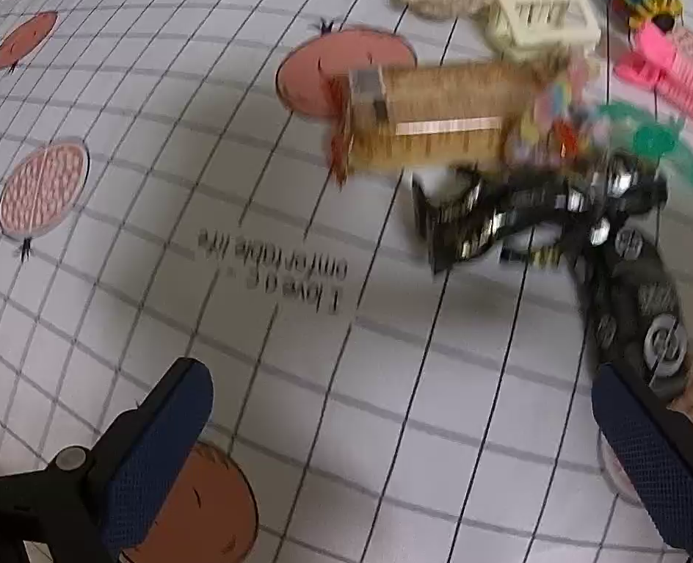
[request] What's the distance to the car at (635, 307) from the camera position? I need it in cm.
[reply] Close to 12.8 cm.
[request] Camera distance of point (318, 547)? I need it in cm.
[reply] 14.2 cm, roughly.
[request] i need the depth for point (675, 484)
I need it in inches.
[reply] I'd say 2.4 in.
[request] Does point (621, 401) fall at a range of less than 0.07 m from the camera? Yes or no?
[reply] no
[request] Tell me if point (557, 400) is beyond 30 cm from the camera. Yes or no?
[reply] no
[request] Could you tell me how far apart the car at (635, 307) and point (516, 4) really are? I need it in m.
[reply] Straight line: 0.147 m.
